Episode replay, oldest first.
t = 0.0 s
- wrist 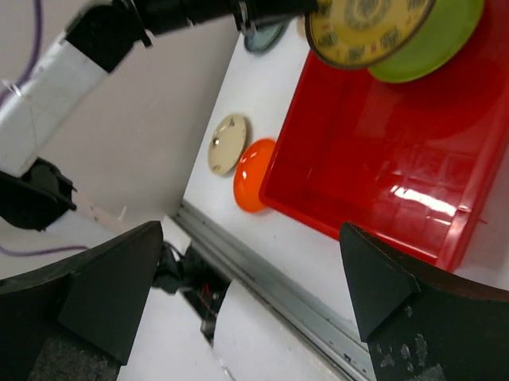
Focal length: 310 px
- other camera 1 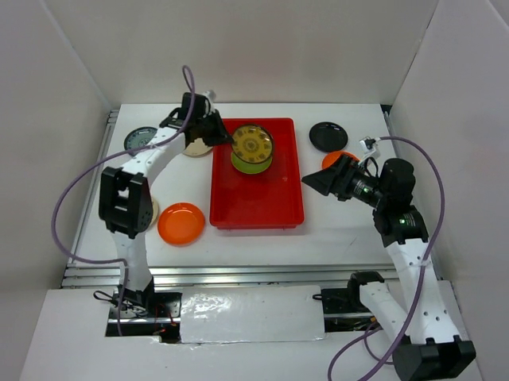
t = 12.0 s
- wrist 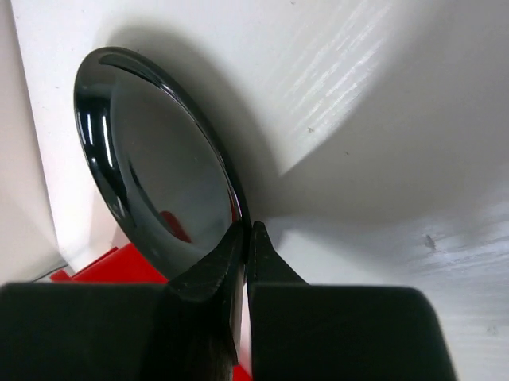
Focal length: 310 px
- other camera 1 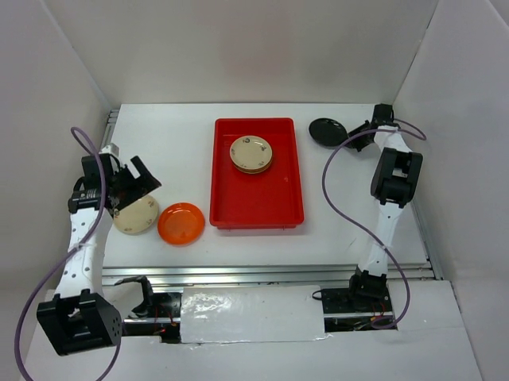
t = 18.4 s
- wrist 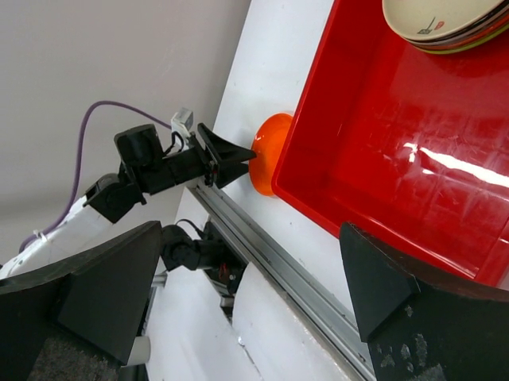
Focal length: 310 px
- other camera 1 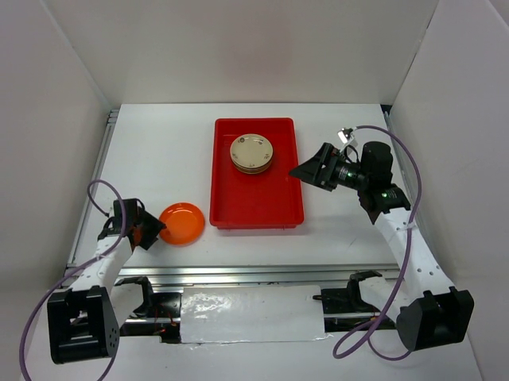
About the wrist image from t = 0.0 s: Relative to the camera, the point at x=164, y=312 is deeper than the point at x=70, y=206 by 0.363 metres.
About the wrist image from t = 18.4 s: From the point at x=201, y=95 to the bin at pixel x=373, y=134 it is 0.556 metres.
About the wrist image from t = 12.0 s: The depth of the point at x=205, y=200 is 0.168 metres.
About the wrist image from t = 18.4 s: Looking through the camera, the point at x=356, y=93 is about 0.437 metres away.
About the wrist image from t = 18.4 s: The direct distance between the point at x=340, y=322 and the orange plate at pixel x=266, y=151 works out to 0.322 metres.
